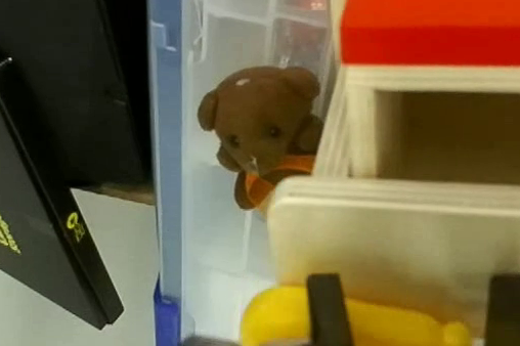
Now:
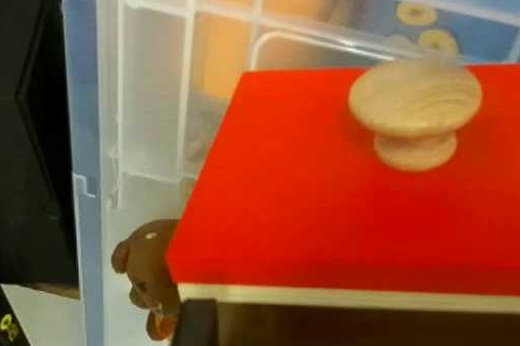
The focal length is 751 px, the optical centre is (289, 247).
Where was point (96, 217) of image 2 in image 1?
[176, 74]
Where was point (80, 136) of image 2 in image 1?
out of view
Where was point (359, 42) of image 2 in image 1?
out of view
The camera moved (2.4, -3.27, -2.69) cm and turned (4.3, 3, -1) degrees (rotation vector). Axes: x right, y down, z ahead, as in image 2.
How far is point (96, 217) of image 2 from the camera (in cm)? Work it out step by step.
In image 1: (176, 74)
Lens distortion: small
With the camera's turn undone = (176, 74) rotated by (-4.3, -3, 1) degrees = (140, 129)
Parallax in y = 129 - 217 = -88 px
Pixels from centre = 129 - 247 = -118 px
Depth = (focal length * move down - pixels from centre * move ahead) / parallax = (751 * (-3.27) - (-118) * (-2.69)) / (-88) = (-2455.77 - 317.42) / (-88) = -2773.19 / (-88) = 31.5 cm
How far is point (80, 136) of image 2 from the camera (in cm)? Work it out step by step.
In image 1: out of view, so can't triangulate
Depth by eye ≈ 29.3 cm
